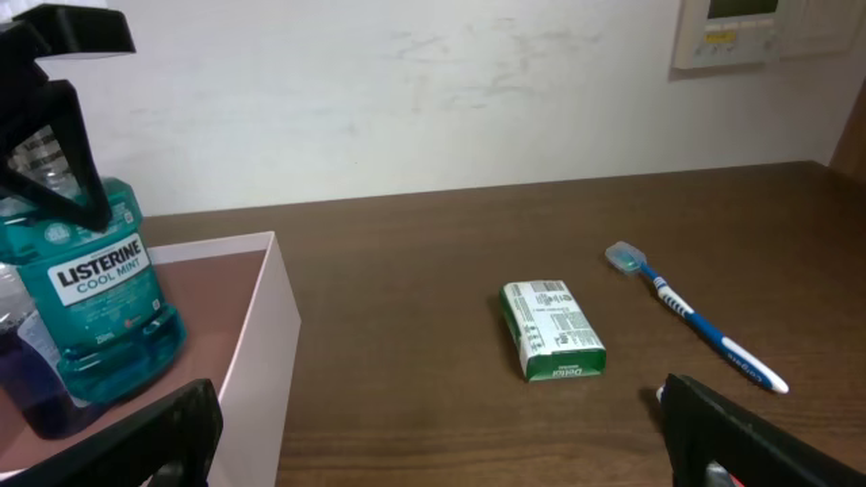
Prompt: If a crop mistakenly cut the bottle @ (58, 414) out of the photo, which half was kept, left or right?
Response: Right

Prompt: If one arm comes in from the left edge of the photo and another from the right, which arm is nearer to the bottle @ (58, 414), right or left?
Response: Left

